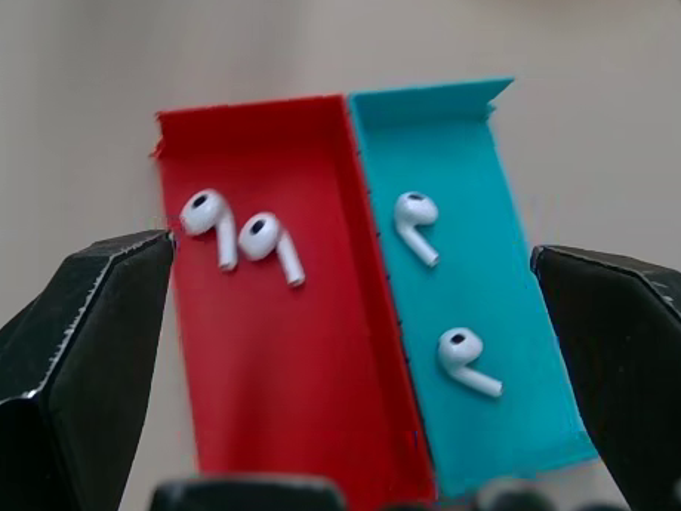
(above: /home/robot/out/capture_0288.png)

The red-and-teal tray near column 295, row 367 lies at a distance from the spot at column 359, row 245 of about 5.0cm.
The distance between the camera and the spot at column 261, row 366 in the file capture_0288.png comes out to 21.0cm.
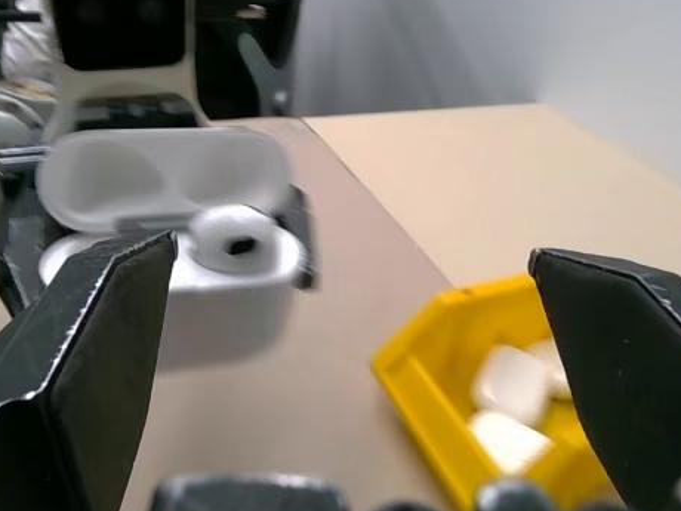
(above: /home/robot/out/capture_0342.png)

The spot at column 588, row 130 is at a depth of 79.7cm.
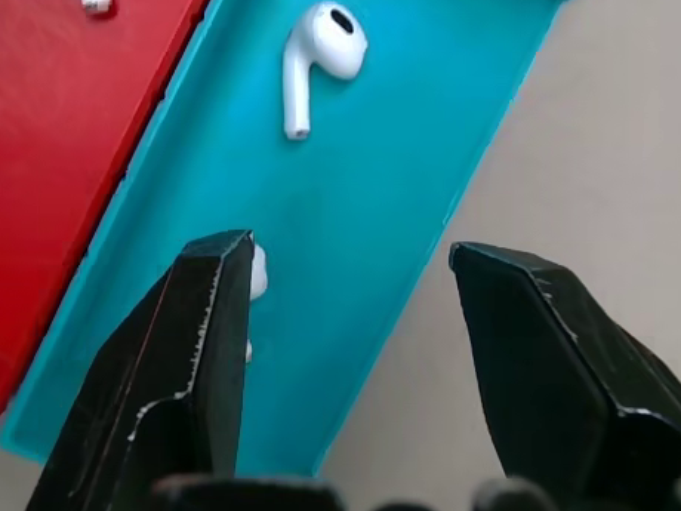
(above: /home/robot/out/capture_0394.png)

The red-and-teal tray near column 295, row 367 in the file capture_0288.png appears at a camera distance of 21.3cm.
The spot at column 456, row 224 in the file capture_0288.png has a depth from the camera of 24.0cm.
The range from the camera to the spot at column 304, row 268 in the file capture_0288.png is 22.3cm.
